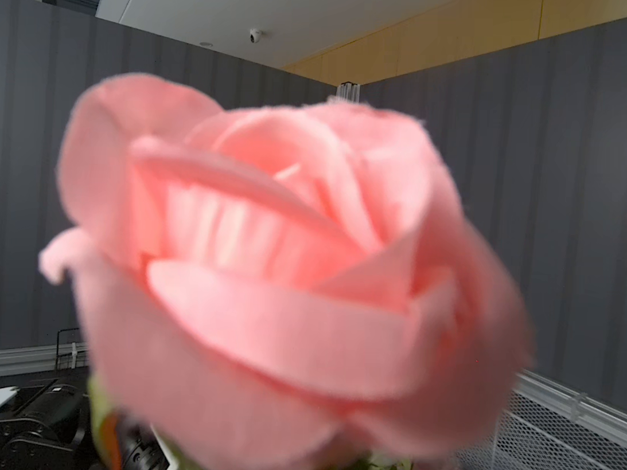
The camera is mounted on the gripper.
Operator: Tell me: the spot at (535, 185) or the spot at (86, 466), which is nearer the camera?
Robot: spot at (86, 466)
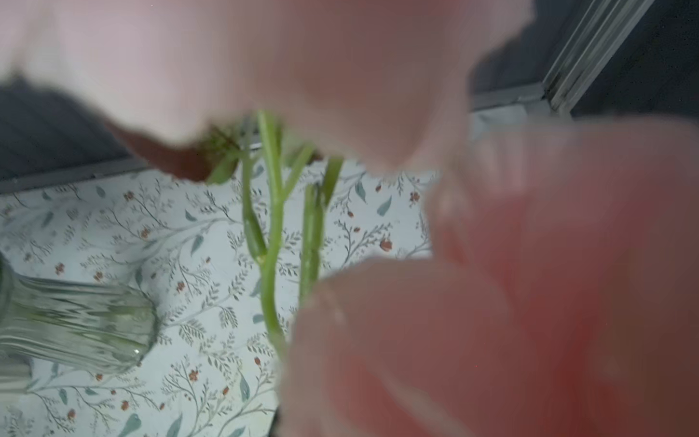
Operator: Tell me: the spot at (636, 8) or the spot at (611, 96), which is nearer the camera?
Robot: spot at (636, 8)
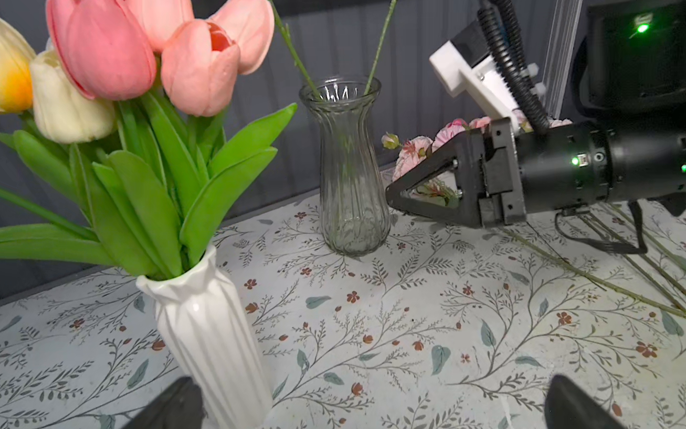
Operator: Tell me: the spot at (272, 226) or the spot at (530, 322), which is nearer the camera?
Robot: spot at (530, 322)
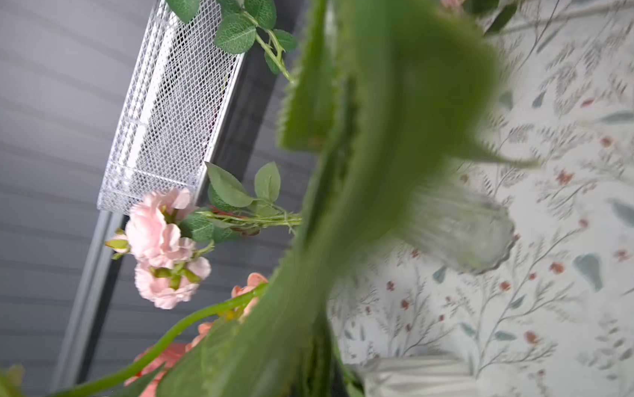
Operator: Tell me: the spot at (65, 321) or the spot at (564, 266), which is nearer the camera?
Robot: spot at (564, 266)
